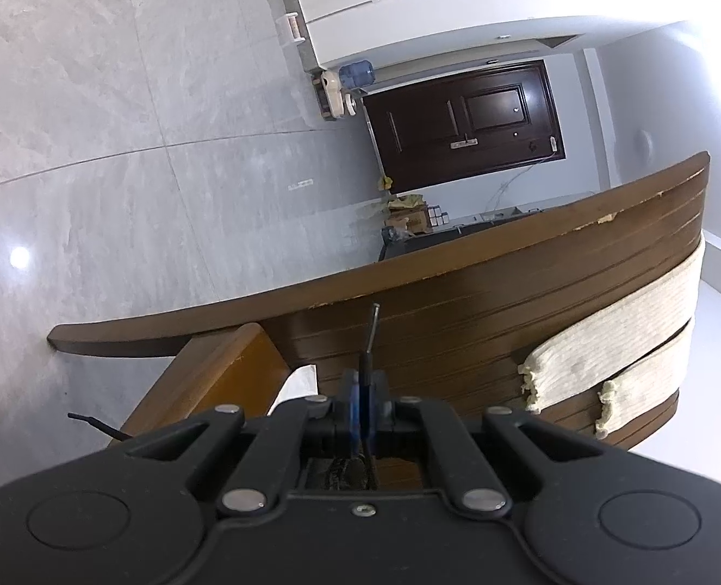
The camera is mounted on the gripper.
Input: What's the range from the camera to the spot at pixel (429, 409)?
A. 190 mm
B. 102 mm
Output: B
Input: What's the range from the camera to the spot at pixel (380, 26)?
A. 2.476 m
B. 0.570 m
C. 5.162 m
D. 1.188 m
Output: A
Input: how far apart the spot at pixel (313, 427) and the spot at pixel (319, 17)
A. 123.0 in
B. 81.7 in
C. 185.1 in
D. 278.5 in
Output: A
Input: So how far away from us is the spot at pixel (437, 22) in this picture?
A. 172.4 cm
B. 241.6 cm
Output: B
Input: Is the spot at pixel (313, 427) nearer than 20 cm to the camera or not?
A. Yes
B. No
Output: A
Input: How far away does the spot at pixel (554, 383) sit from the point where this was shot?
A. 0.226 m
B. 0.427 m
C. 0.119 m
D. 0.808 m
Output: B
